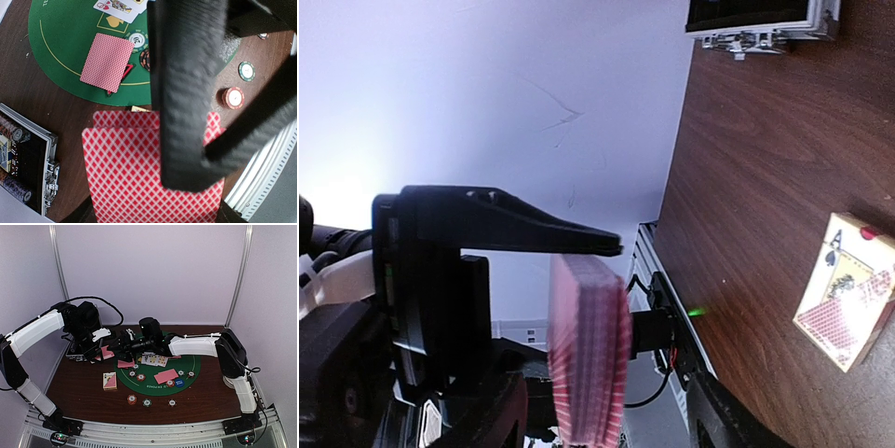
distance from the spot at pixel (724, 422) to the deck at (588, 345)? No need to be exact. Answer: 4 cm
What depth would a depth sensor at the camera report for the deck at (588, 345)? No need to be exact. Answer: 8 cm
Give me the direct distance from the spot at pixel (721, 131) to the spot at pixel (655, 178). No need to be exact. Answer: 22 cm
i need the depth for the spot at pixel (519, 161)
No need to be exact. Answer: 50 cm
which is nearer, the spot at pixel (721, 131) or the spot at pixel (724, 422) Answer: the spot at pixel (724, 422)
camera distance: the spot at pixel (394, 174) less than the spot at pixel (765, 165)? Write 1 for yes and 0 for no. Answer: 0
